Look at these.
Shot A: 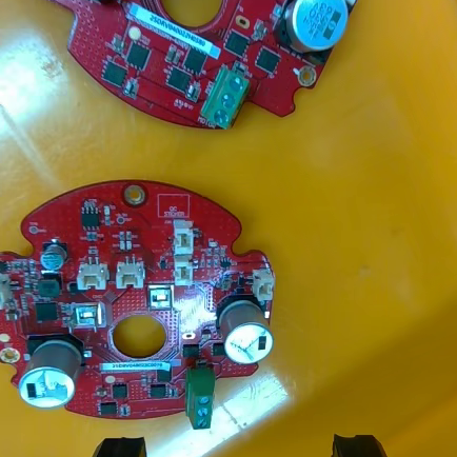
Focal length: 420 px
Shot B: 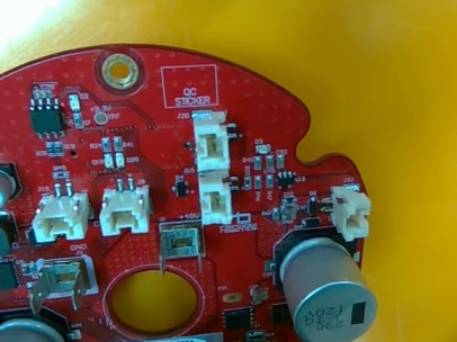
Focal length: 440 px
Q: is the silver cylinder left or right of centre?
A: Right.
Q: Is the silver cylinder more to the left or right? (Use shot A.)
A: Left.
